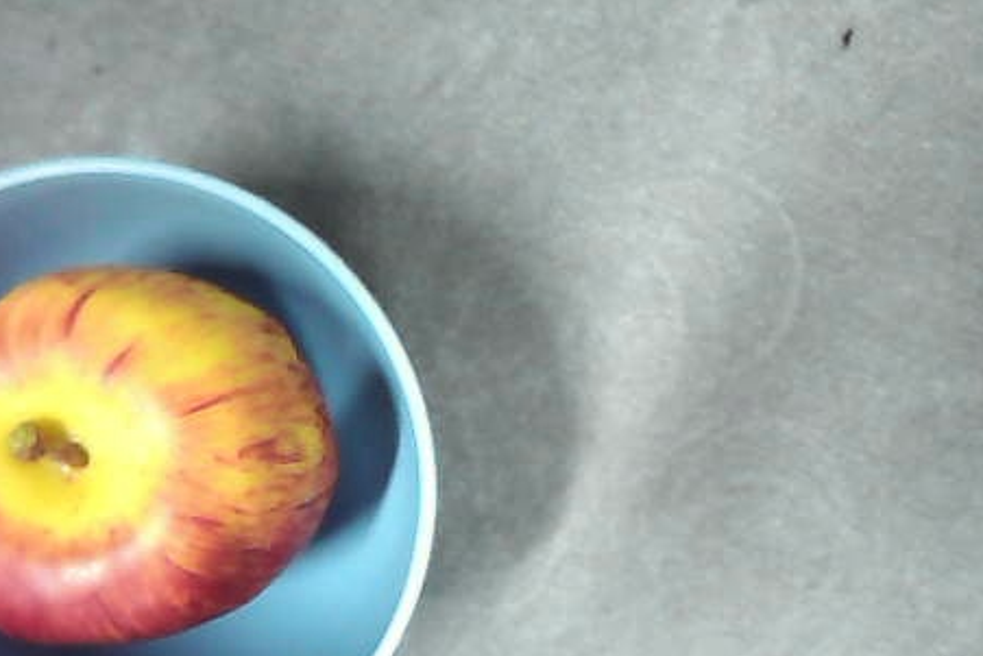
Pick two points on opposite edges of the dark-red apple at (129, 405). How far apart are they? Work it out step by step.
Physical size ≈ 6.7 cm
Edge pixels: (129, 269), (129, 641)
Size in pixels = 641 − 269 = 372 px
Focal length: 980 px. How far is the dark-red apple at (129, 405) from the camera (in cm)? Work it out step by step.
Distance from the camera = focal length × physical size ÷ size in pixels = 980 × 6.7 ÷ 372 = 17.7 cm
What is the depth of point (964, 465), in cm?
23.6
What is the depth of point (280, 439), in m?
0.18
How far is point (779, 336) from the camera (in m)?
0.23
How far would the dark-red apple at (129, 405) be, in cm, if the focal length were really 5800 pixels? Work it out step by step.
Distance from the camera = focal length × physical size ÷ size in pixels = 5800 × 6.7 ÷ 372 = 104.5 cm
